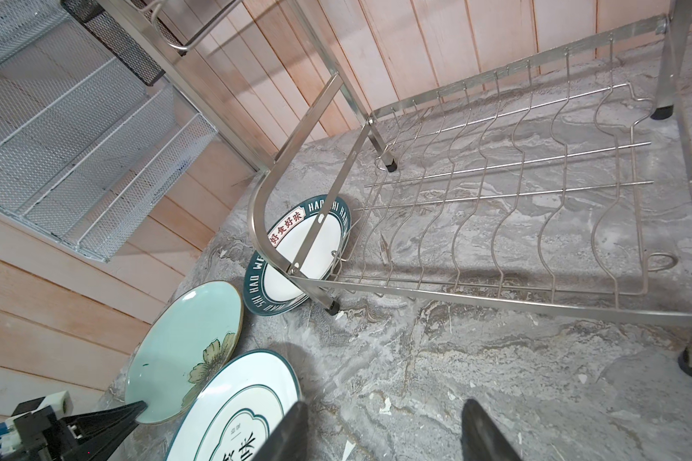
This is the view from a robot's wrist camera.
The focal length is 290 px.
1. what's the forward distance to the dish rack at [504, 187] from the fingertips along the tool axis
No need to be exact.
Around 10 in forward.
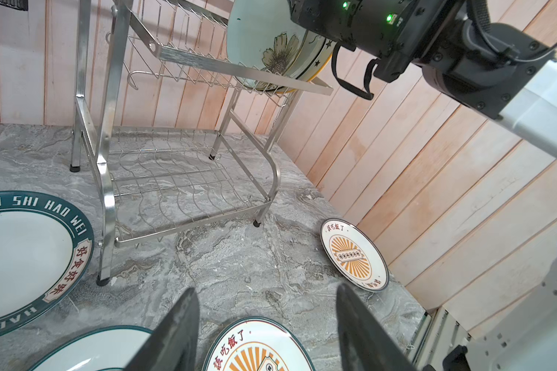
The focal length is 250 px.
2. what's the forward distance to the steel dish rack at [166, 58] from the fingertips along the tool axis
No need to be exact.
Around 7 in forward.
